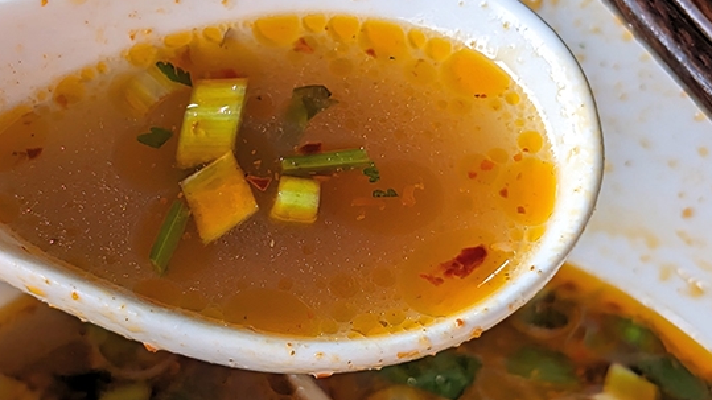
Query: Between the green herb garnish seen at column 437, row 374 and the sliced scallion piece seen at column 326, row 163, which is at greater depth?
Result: Checking the green herb garnish seen at column 437, row 374 against the sliced scallion piece seen at column 326, row 163, the farther from the camera turns out to be the green herb garnish.
